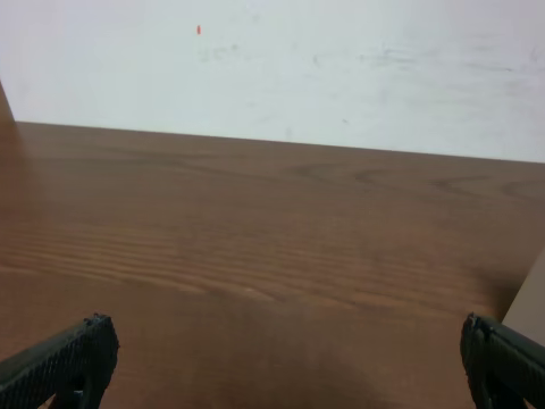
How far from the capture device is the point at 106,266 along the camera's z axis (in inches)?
14.10

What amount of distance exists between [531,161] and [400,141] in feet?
0.71

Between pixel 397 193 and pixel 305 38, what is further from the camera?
pixel 305 38

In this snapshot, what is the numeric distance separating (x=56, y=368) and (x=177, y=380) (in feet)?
0.69

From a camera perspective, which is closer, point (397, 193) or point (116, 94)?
point (397, 193)

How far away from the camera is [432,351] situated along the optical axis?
0.928 feet

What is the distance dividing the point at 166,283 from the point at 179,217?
0.11 metres

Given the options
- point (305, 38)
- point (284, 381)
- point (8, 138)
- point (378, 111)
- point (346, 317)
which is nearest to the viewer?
point (284, 381)

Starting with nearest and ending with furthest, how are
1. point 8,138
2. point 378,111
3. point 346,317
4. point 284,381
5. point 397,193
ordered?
point 284,381 < point 346,317 < point 397,193 < point 378,111 < point 8,138

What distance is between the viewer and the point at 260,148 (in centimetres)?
59.5

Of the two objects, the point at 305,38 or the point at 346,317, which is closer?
the point at 346,317

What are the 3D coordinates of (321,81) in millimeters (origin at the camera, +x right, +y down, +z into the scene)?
(75, -187, 556)

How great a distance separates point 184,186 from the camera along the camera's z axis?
1.601ft

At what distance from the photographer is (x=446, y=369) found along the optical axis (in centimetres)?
27.0

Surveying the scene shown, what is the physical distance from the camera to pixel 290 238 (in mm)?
401

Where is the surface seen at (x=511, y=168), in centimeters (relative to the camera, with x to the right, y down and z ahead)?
(37.3, -5.6, 55.9)

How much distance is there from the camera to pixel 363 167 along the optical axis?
549 mm

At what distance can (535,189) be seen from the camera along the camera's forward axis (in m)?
0.51

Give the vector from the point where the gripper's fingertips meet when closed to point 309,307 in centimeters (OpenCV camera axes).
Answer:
(3.0, 5.6, 22.5)

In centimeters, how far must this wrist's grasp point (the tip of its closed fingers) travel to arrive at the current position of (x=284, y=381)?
19.0

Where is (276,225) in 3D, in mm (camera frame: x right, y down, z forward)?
(5, 24, 421)

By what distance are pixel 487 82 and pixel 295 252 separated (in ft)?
1.30

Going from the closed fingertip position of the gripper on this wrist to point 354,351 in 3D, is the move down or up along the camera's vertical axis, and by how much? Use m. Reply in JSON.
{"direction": "down", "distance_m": 0.080}

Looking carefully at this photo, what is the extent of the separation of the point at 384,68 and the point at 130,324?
46.8cm

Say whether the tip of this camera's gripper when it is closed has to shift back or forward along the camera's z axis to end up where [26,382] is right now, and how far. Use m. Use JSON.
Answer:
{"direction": "back", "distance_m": 0.029}

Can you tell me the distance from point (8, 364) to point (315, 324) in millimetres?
261

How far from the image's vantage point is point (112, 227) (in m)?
0.41
